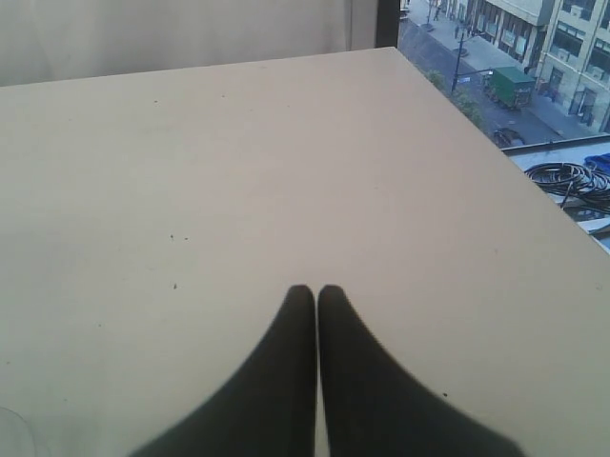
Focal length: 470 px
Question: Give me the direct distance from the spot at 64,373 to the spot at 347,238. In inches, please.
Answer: 9.1

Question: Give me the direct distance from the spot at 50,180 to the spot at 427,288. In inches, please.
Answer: 15.0

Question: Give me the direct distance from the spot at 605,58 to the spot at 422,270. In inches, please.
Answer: 64.5

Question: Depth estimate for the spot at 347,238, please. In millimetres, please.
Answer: 405

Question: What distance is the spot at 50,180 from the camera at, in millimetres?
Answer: 480

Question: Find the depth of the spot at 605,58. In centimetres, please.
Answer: 160.4

